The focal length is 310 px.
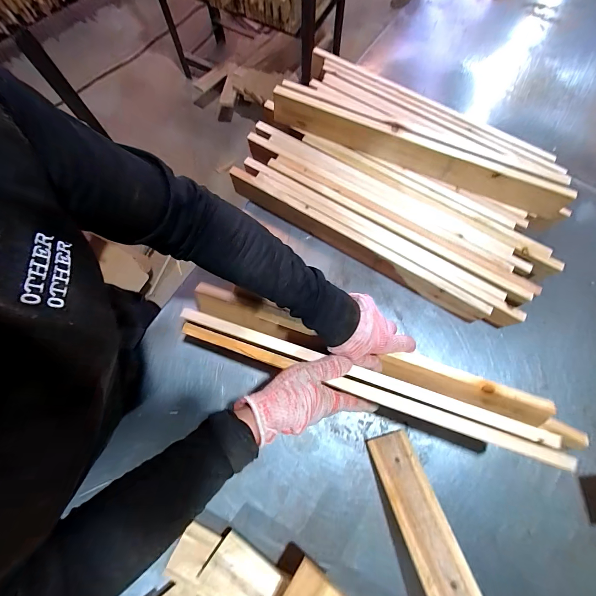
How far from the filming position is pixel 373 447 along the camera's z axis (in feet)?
1.515

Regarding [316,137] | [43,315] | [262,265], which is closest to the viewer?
[43,315]

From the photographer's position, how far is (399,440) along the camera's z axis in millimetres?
460

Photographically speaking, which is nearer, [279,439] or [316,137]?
[279,439]

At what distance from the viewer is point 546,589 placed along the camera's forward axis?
16.65 inches

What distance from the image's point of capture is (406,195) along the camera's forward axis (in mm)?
525

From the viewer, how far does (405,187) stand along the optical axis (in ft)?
1.733

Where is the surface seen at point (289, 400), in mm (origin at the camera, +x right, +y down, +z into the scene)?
(-8, 111, 342)

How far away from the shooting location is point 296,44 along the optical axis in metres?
1.526

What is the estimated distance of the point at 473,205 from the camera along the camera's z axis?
514 mm

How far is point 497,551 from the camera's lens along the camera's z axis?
0.439m

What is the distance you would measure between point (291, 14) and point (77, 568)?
141.7 cm

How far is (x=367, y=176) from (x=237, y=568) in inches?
23.72

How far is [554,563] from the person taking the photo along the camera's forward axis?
0.433 metres

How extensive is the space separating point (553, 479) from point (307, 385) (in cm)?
42.0

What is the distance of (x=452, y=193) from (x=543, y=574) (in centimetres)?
57.8

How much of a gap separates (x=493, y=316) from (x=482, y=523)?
30.2 cm

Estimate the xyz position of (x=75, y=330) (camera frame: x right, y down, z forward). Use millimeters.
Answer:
(-141, 20, 205)

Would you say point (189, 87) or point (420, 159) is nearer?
point (420, 159)

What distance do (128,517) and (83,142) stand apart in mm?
294

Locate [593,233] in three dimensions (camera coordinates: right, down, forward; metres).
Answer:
(0.542, -0.118, 0.541)

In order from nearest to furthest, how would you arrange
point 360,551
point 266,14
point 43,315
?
point 43,315, point 360,551, point 266,14

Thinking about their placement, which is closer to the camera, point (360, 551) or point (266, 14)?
point (360, 551)
